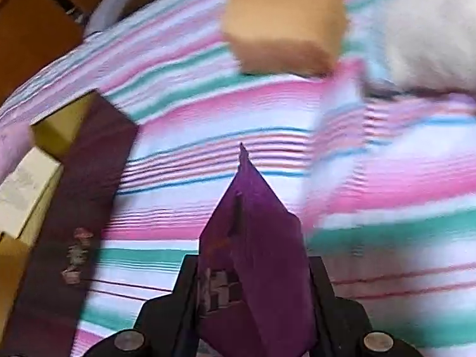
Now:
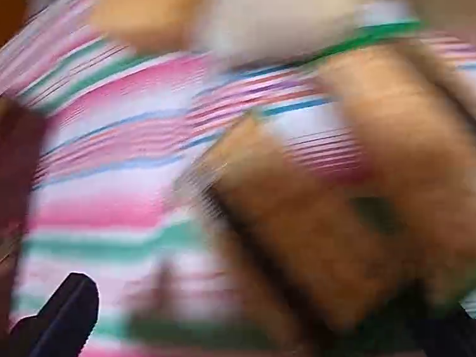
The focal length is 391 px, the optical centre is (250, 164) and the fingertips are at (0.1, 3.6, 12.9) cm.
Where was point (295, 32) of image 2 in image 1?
[471, 57]
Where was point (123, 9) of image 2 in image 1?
[246, 22]
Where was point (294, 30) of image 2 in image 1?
[470, 55]
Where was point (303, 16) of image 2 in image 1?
out of view
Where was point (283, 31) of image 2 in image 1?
[460, 55]
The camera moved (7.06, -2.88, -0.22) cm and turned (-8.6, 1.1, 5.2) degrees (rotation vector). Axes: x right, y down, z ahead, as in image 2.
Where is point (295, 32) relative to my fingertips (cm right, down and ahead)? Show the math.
In image 1: (471, 57)
Lens distortion: too large to triangulate
Depth by eye ≈ 14.2 cm
Right of the camera ≈ 1.7 cm
Down from the camera ≈ -5.0 cm
From the fingertips = (right, down, depth) - fingertips = (1.7, -5.0, 14.2) - (0.1, 3.6, 12.9) = (1.6, -8.6, 1.3) cm
Would closing now pinch that exact spot? no
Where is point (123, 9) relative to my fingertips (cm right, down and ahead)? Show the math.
In image 1: (246, 22)
Lens distortion: too large to triangulate
Depth by eye ≈ 21.8 cm
Right of the camera ≈ -7.8 cm
Down from the camera ≈ -9.5 cm
From the fingertips = (right, down, depth) - fingertips = (-7.8, -9.5, 21.8) - (0.1, 3.6, 12.9) = (-7.9, -13.1, 8.9) cm
Would closing now pinch that exact spot? no
